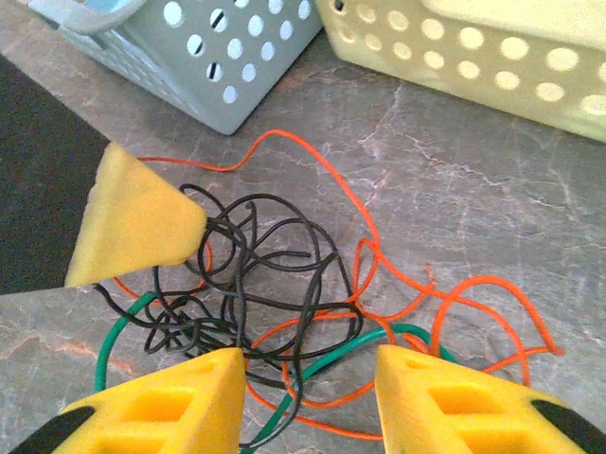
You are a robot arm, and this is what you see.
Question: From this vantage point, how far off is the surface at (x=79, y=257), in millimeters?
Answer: 86 millimeters, roughly.

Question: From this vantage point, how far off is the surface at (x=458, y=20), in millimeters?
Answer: 122 millimeters, roughly.

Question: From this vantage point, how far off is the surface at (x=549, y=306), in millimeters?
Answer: 125 millimeters, roughly.

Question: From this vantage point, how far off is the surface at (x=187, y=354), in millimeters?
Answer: 159 millimeters, roughly.

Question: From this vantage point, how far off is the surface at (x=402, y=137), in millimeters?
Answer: 168 millimeters, roughly.

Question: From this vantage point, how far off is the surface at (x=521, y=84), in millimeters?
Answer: 132 millimeters, roughly.

